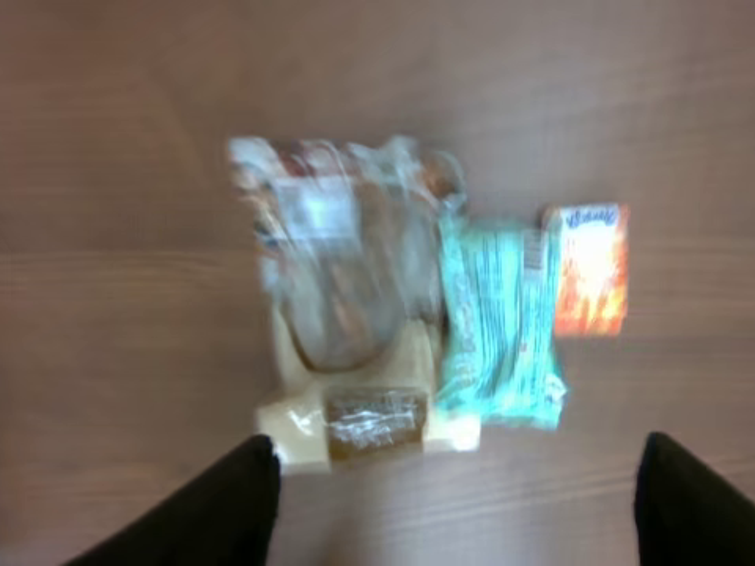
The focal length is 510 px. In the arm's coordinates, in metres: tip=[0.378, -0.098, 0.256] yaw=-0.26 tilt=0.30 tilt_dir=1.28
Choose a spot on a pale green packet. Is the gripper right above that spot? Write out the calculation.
Pale green packet: pixel (504, 385)
Going straight down, the gripper lands at: (427, 274)
Error right in the image: about 0.047 m
Error up in the image: about -0.061 m
Image right, in the arm's axes = (cos(yaw), sin(yaw)) = (cos(-0.26), sin(-0.26)) = (0.966, -0.257)
Image up, in the arm's axes = (-sin(yaw), cos(yaw)) = (0.257, 0.966)
Move = error right * image right + error up * image up = 0.047 * (0.966, -0.257) + (-0.061) * (0.257, 0.966) = (0.030, -0.071) m
Target = tip + move = (0.378, -0.098) + (0.030, -0.071) = (0.408, -0.169) m
Distance to move = sqrt(0.030^2 + (-0.071)^2) = 0.077 m
Lined up (within 0.02 m)? 0.077 >= 0.02, so no
